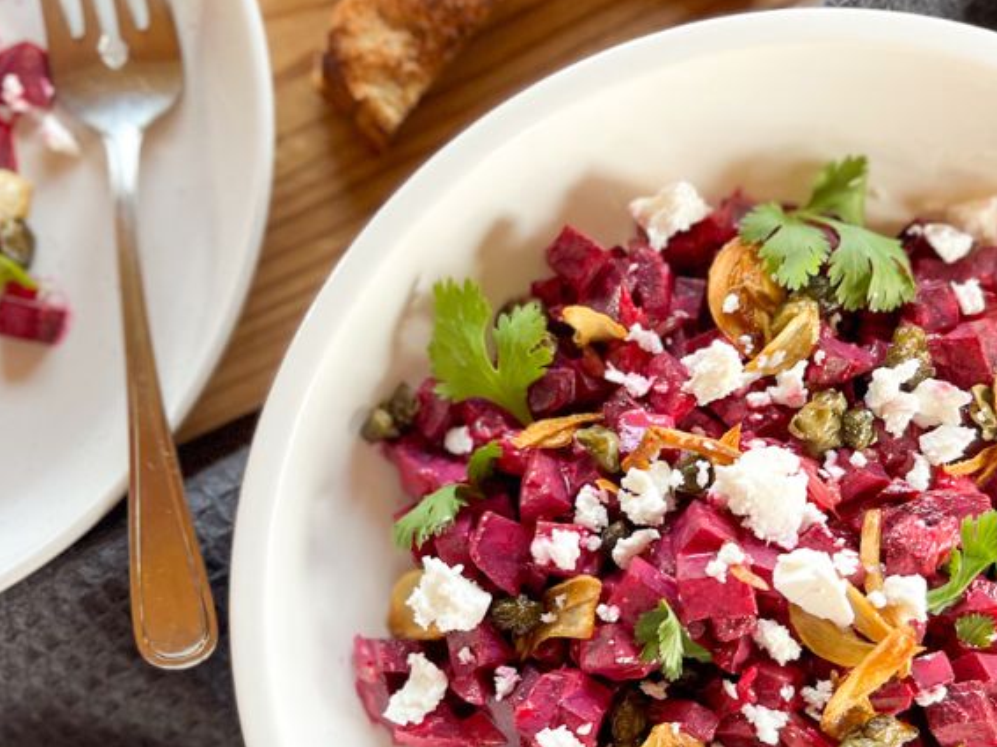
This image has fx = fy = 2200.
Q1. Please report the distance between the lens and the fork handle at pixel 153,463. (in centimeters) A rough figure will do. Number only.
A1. 47

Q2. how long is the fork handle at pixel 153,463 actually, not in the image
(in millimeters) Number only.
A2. 115

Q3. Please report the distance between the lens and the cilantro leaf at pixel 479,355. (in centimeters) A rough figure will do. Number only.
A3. 43

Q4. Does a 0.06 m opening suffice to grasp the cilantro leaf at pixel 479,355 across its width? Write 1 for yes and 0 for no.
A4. 1

